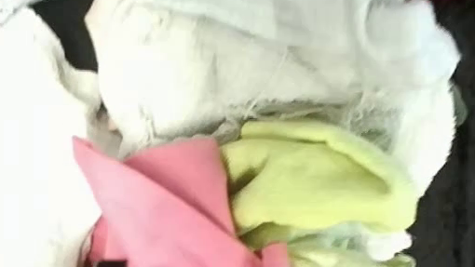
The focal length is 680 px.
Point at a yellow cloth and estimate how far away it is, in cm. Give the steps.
Position in the image: (317, 180)
Opposite edges: (288, 252), (399, 165)
Span in the image = √((399 - 288)² + (252 - 165)²) = 141 px
Actual span ≈ 7.4 cm
Depth = focal length · actual span / span in the image = 680 · 7.4 / 141 = 35.7 cm
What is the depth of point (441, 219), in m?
0.506
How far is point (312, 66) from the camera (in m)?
0.373
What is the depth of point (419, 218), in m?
0.506
